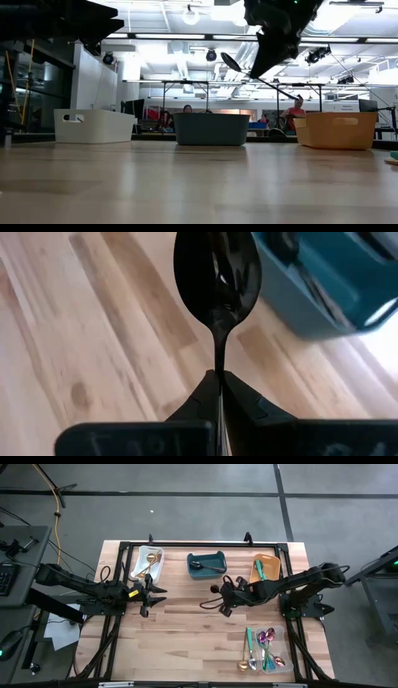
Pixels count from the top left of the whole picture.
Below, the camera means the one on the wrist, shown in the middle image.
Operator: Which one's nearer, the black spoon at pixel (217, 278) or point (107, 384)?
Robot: the black spoon at pixel (217, 278)
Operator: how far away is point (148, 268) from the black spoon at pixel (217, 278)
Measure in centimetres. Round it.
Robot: 22 cm
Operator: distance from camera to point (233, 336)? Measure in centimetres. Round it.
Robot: 26 cm
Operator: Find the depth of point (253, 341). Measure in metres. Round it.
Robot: 0.26 m
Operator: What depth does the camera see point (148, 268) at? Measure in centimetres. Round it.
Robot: 28 cm
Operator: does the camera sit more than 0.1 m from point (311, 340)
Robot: yep
